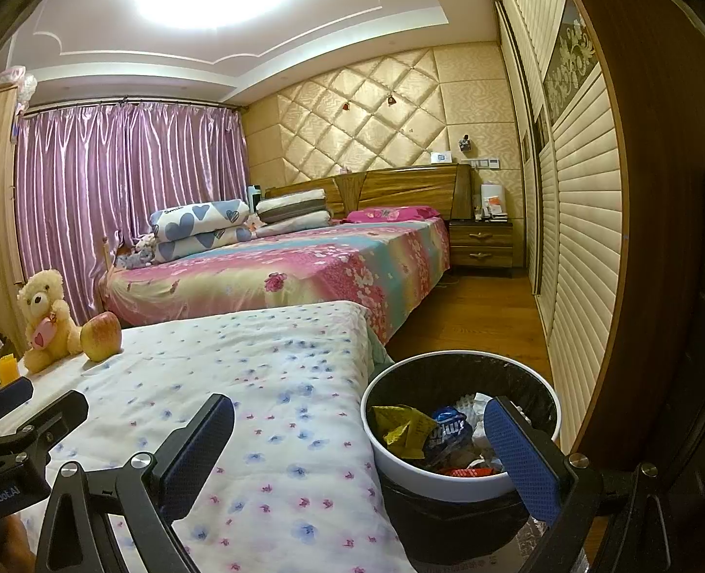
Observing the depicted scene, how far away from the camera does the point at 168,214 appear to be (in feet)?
5.351

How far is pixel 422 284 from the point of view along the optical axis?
153.9 centimetres

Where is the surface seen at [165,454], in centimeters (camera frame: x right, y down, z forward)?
(-5.0, 4.3, 5.9)

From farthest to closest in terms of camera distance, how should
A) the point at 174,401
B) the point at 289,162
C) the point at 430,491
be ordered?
the point at 289,162 → the point at 174,401 → the point at 430,491

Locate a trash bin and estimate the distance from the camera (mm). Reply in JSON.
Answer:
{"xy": [458, 483], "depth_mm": 168}

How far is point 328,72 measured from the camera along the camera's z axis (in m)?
2.608

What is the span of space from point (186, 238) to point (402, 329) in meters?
1.447

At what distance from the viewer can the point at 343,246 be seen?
1.098 m

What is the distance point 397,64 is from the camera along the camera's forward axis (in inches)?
90.29

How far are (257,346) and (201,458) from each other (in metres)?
0.332

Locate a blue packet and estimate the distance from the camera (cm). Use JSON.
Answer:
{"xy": [448, 431], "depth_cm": 27.0}

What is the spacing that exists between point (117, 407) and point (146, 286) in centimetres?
119.9

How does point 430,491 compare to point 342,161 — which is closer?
point 430,491

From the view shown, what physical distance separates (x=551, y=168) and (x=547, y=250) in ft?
1.605

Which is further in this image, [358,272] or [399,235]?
[399,235]

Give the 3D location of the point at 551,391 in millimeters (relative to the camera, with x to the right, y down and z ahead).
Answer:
(201, 101, 242)

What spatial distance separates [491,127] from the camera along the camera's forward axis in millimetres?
2142

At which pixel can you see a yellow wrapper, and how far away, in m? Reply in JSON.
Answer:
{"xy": [407, 429], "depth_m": 0.251}

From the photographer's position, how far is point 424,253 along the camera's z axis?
1.631 metres

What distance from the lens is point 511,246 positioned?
2061 millimetres
